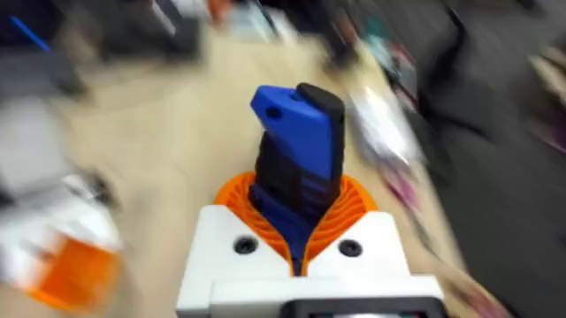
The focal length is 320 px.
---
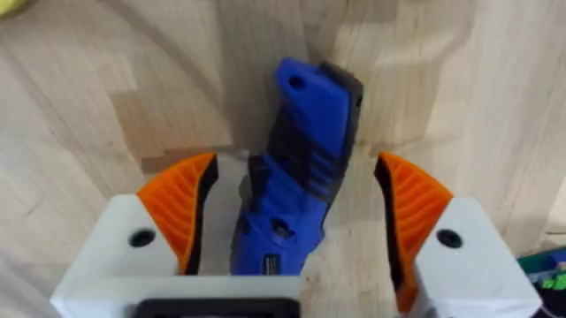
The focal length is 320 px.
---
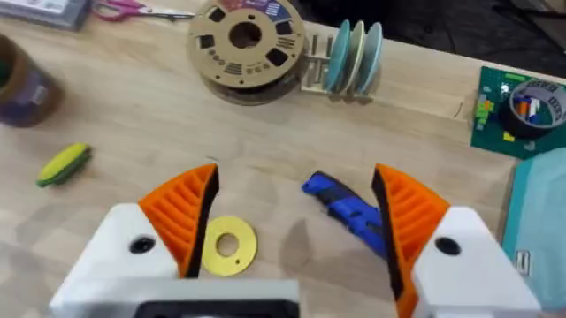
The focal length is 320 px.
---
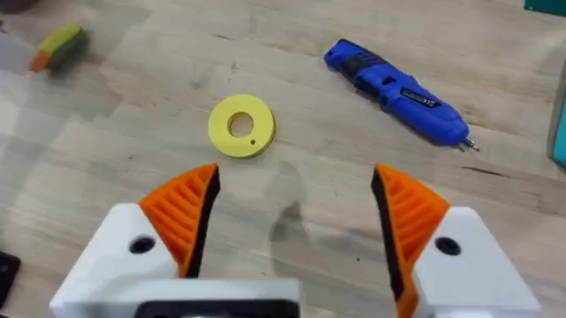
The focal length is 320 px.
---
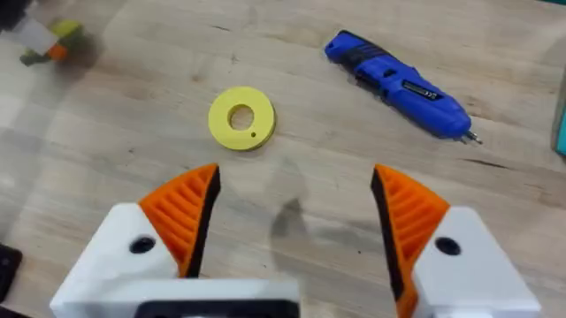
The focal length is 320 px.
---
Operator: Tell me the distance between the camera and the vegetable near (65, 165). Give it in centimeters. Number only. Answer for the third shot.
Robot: 52.4
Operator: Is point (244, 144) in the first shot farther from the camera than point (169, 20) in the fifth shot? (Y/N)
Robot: Y.
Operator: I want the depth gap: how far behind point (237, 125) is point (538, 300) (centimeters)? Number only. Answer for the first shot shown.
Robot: 103.7
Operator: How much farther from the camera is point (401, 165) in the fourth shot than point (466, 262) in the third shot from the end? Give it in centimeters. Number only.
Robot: 29.8
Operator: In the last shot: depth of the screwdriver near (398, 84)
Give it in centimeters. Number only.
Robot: 39.9
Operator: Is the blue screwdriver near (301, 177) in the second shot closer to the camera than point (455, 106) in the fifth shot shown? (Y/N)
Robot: Y.
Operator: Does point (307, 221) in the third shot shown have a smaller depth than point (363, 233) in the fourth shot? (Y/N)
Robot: N.
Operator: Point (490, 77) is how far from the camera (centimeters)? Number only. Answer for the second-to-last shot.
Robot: 44.1
